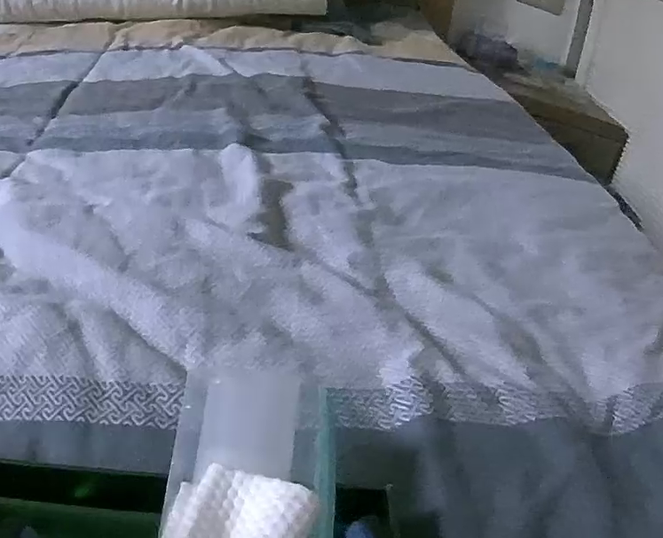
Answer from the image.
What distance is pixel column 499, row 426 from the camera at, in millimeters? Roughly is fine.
about 293mm
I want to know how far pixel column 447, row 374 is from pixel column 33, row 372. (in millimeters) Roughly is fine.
about 233mm
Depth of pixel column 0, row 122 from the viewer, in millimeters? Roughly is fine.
about 555mm
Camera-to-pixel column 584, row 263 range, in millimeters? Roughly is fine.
about 463mm
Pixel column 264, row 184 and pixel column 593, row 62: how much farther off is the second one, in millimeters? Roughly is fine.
about 1072mm
